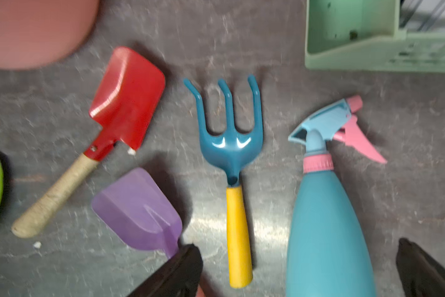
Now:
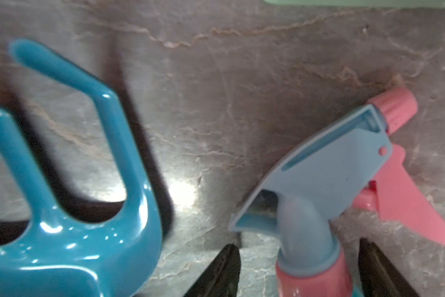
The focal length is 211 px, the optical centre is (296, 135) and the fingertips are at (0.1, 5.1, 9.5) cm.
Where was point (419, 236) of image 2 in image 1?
[375, 177]
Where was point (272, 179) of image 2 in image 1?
[304, 123]
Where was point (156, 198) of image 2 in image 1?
[262, 130]
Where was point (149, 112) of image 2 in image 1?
[266, 100]
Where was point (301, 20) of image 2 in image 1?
[319, 74]
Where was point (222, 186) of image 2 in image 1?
[284, 130]
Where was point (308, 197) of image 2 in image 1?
[317, 130]
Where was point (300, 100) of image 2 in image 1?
[317, 100]
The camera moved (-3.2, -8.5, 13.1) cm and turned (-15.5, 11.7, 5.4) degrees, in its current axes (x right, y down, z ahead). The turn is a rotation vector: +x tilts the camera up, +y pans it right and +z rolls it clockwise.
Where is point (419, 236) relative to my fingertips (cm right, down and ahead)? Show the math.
Same point in image 1: (375, 177)
Lens distortion: small
Corrected for the turn = (375, 177) rotated by (15.5, -11.7, -5.4) degrees = (329, 113)
Parallax in y = 113 - 236 = -123 px
Pixels from centre = 113 - 135 = -22 px
Depth = (focal length * move down - pixels from centre * move ahead) / parallax = (211 * (-8.5) - (-22) * 13.1) / (-123) = (-1793.5 - (-288.2)) / (-123) = -1505.3 / (-123) = 12.2 cm
Right of the camera ~ 7.1 cm
Down from the camera ~ 5.4 cm
Offset = (right, down, depth) - fingertips = (7.1, 5.4, 12.2) - (0.1, 5.1, 9.5) = (7.0, 0.3, 2.7) cm
Would closing now pinch that exact spot? no
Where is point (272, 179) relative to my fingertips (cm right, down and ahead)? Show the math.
Same point in image 1: (304, 123)
Lens distortion: small
Corrected for the turn = (304, 123) rotated by (15.5, -11.7, -5.4) degrees = (256, 64)
Parallax in y = 64 - 179 = -115 px
Pixels from centre = 64 - 135 = -71 px
Depth = (focal length * move down - pixels from centre * move ahead) / parallax = (211 * (-8.5) - (-71) * 13.1) / (-115) = (-1793.5 - (-930.1)) / (-115) = -863.4 / (-115) = 7.5 cm
Right of the camera = (x - centre x) * depth / focal length = (272 - 296) * 7.5 / 211 = -0.9 cm
Down from the camera = (y - centre y) * depth / focal length = (179 - 135) * 7.5 / 211 = 1.6 cm
Offset = (right, down, depth) - fingertips = (-0.9, 1.6, 7.5) - (0.1, 5.1, 9.5) = (-1.0, -3.5, -2.0) cm
Would closing now pinch that exact spot? no
